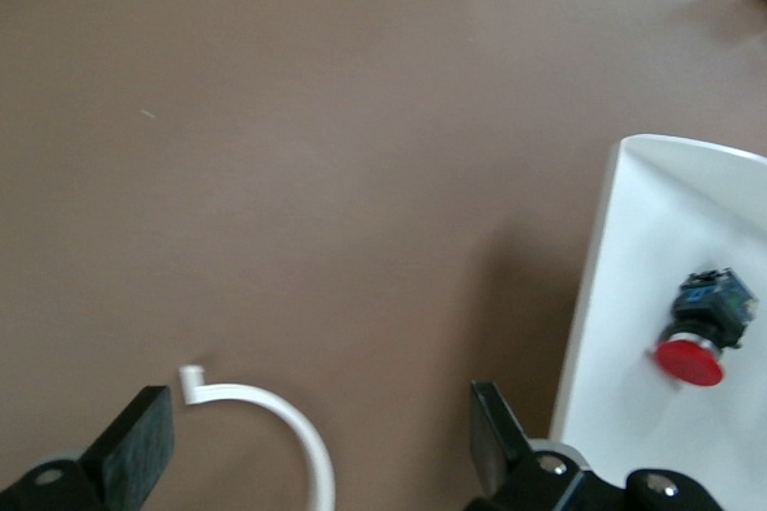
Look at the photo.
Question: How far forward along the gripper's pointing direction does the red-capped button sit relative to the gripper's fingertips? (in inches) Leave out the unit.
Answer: 6.6

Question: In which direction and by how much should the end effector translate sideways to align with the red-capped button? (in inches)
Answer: right 9.0

